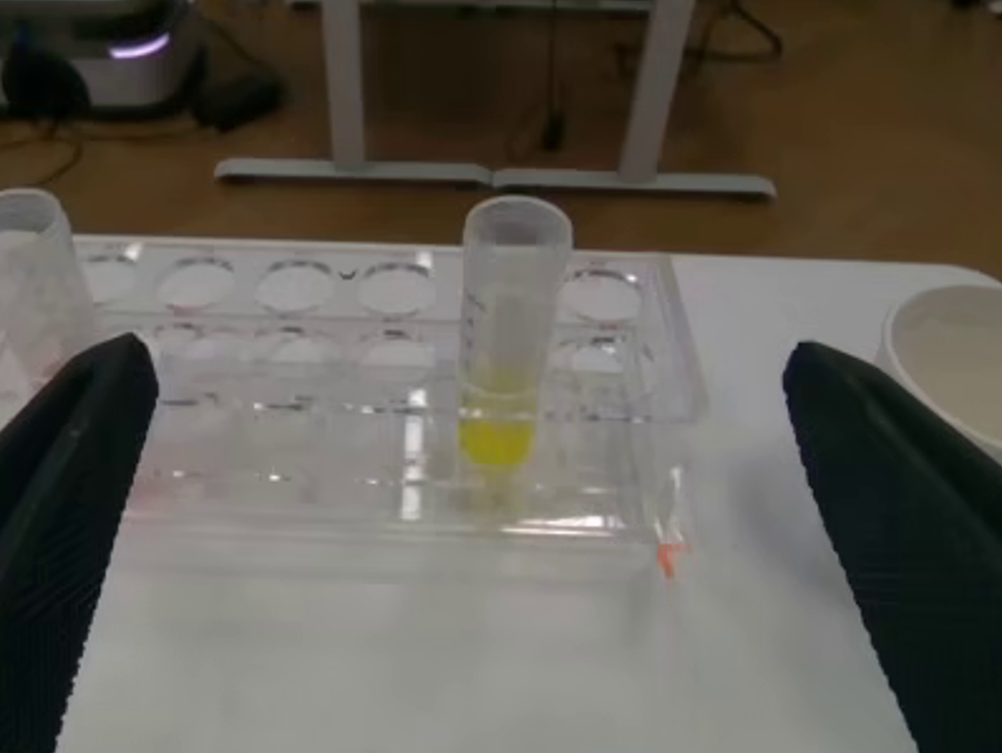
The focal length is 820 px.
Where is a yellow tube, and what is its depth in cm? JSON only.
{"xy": [509, 331], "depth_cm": 23.8}
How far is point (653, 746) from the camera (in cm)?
25.4
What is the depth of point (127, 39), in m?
1.860
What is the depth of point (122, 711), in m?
0.263
